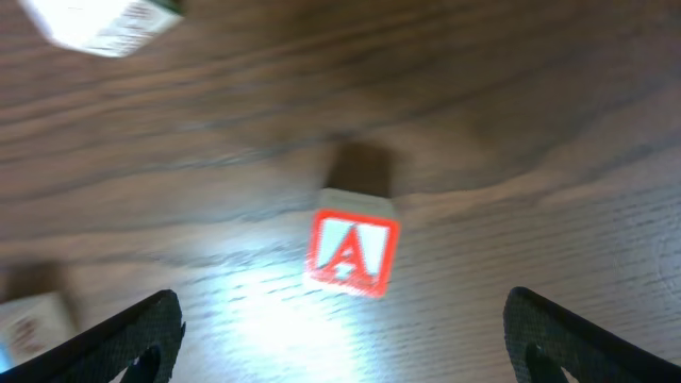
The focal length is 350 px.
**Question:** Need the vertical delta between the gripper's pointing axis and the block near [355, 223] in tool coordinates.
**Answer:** up 1.0 centimeters

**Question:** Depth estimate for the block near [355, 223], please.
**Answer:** 12.1 centimeters

